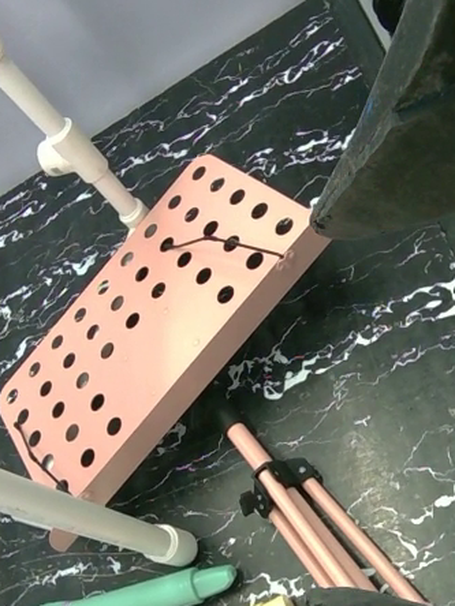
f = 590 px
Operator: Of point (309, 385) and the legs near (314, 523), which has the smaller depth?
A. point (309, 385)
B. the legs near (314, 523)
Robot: B.
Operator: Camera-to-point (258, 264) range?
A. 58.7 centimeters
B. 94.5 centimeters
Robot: A.
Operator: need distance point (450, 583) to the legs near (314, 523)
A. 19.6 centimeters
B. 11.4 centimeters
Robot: B.
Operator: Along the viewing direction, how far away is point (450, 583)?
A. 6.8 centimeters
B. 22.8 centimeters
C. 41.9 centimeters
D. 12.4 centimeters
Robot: C.
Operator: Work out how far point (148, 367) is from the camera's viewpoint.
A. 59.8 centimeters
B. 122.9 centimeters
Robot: A.
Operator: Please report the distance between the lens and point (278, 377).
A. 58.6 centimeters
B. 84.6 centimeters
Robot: A.
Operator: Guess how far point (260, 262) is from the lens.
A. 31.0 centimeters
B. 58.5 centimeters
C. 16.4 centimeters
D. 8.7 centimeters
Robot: B.
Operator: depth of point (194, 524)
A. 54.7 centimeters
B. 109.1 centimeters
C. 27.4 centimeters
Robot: A.
